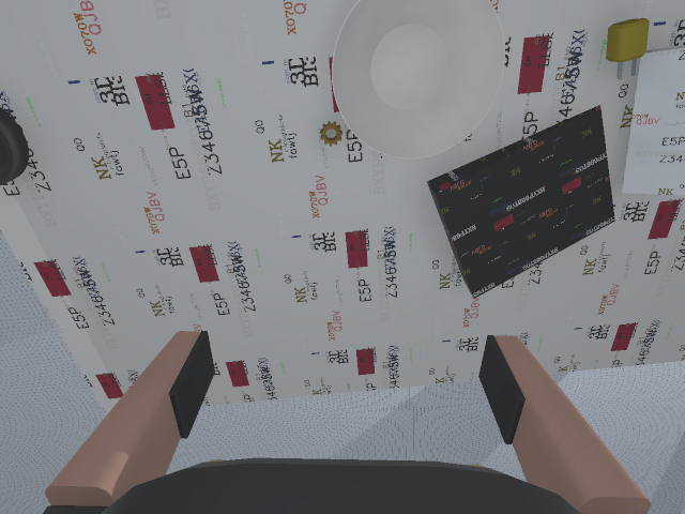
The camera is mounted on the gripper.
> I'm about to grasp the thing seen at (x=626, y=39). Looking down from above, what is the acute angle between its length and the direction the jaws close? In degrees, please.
About 75°.
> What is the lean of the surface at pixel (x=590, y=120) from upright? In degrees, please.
About 78°.
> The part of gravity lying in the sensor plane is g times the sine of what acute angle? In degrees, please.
About 30°.
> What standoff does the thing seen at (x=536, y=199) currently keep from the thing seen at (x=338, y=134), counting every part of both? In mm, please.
About 108mm.
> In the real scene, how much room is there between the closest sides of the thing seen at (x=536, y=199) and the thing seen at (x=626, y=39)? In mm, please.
About 28mm.
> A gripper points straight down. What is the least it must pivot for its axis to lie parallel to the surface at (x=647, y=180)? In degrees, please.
About 52°.
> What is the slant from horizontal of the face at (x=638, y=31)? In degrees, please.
About 0°.
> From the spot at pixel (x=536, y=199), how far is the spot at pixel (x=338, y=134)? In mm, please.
About 231mm.
